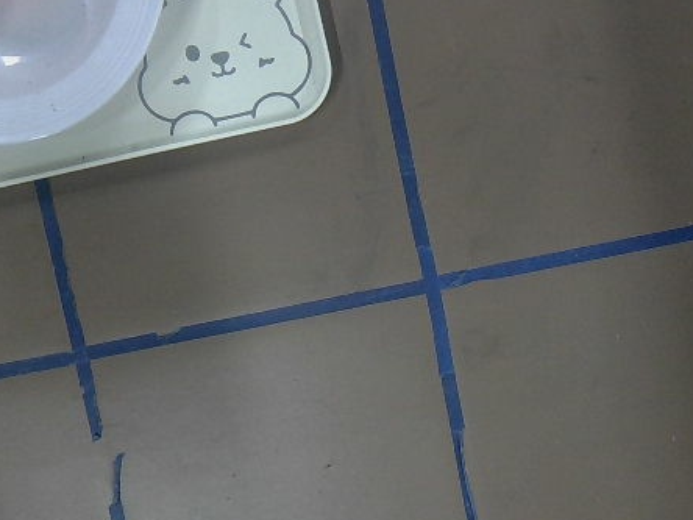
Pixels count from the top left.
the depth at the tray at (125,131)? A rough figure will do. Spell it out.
fifty centimetres
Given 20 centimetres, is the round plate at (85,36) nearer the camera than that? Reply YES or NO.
NO
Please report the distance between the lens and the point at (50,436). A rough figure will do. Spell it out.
fifty centimetres
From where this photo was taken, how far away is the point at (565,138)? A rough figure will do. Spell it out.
forty-eight centimetres
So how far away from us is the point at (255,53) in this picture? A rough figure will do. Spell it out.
forty-nine centimetres
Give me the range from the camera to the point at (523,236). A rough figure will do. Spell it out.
forty-eight centimetres
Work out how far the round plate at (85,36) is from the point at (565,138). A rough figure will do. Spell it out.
thirty-two centimetres
